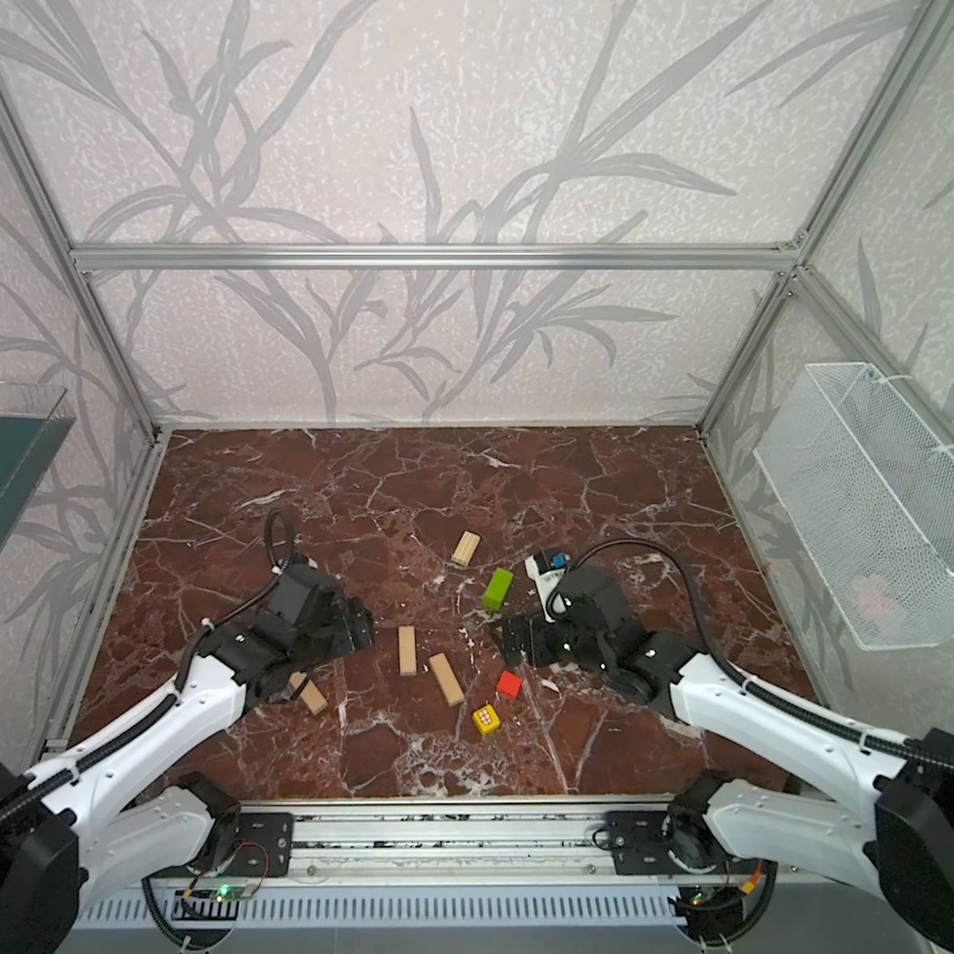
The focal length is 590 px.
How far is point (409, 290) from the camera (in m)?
1.05
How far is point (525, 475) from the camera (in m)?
1.17
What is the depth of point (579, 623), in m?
0.67
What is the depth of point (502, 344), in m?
1.14
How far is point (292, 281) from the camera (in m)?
1.03
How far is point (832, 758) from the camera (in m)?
0.46
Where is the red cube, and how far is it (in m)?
(509, 684), 0.887 m
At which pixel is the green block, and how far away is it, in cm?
(498, 586), 97.8 cm
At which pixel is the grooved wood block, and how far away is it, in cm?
(469, 540), 104.6 cm
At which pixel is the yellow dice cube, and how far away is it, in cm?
(486, 719), 84.0 cm
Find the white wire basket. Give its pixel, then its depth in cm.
(878, 550), 80.8 cm
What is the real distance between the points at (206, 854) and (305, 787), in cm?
17.0
